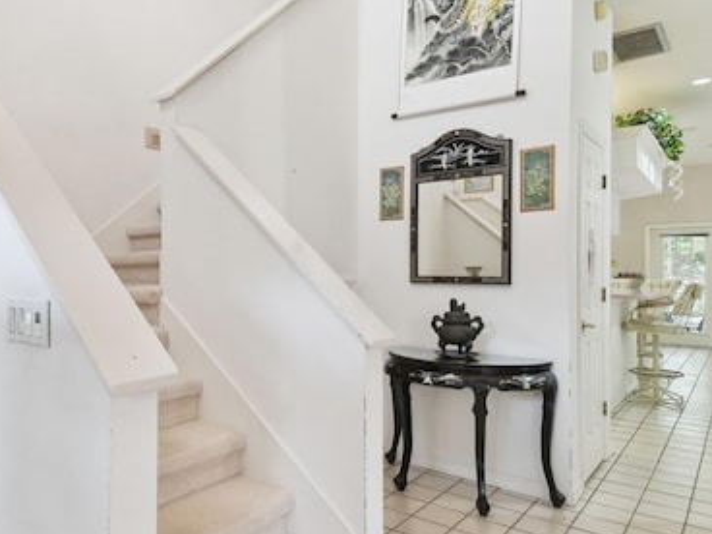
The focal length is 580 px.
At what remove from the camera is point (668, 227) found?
10596mm

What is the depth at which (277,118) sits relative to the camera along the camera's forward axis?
12.1 feet

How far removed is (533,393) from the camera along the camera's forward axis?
3423mm

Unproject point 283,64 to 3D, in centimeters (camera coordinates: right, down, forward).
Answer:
(-48, -130, 367)

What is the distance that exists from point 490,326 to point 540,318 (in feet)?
0.93

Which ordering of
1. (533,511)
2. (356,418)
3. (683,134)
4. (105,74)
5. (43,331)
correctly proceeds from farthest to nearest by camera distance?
(683,134), (105,74), (533,511), (356,418), (43,331)

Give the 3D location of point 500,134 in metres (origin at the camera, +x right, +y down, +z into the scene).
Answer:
(0.80, -0.76, 3.50)

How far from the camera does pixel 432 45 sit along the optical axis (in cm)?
372

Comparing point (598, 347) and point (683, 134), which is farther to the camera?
point (683, 134)

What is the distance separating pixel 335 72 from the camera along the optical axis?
401 cm

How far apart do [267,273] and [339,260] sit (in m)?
1.76

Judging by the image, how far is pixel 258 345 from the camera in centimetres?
237

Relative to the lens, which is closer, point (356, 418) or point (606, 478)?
point (356, 418)

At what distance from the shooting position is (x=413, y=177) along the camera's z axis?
3798 millimetres

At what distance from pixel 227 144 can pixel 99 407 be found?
246 centimetres

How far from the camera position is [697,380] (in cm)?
731

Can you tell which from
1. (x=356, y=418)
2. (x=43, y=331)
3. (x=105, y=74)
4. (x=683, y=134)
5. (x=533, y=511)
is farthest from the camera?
(x=683, y=134)

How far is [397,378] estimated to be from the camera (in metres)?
3.40

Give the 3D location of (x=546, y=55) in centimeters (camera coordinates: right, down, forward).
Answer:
(101, -116, 337)

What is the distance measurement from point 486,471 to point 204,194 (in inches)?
92.2

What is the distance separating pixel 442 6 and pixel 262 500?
3055mm

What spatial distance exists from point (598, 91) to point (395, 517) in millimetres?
2832

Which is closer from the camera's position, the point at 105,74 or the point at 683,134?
the point at 105,74
